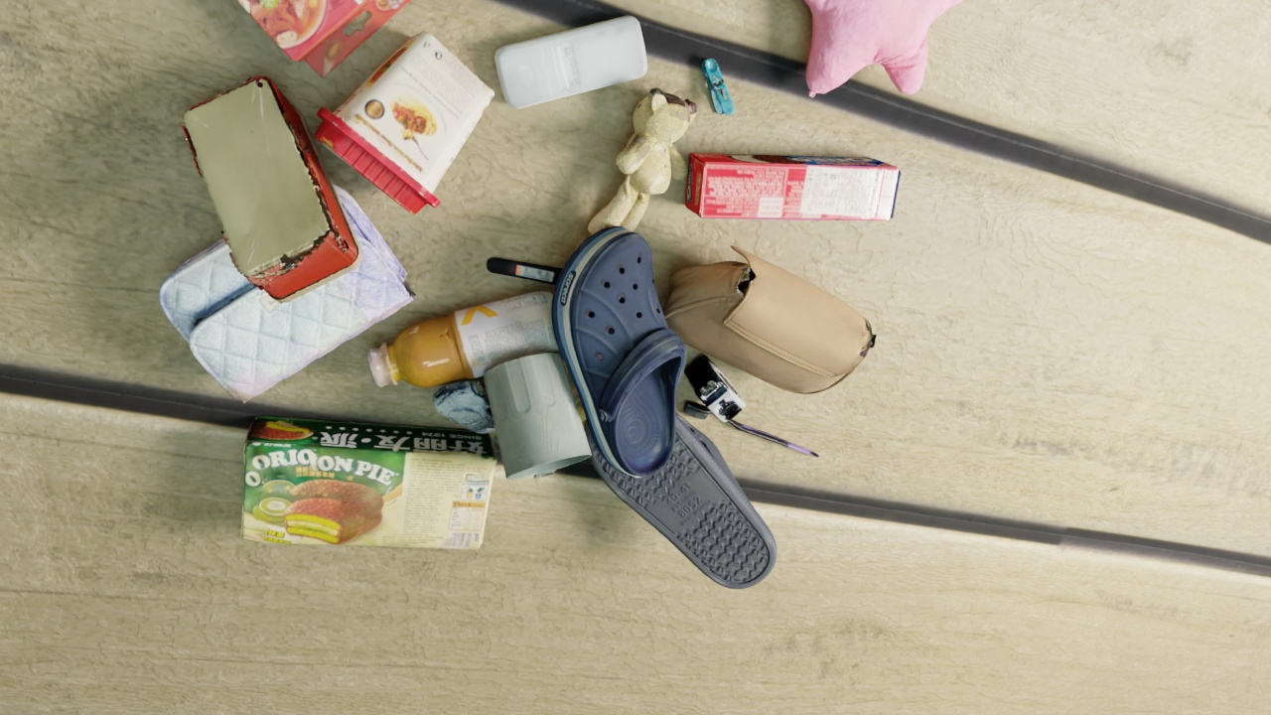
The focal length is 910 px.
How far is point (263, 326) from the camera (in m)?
0.78
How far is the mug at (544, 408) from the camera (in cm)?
89.0
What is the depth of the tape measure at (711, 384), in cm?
97.5
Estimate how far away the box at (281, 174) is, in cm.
73.5
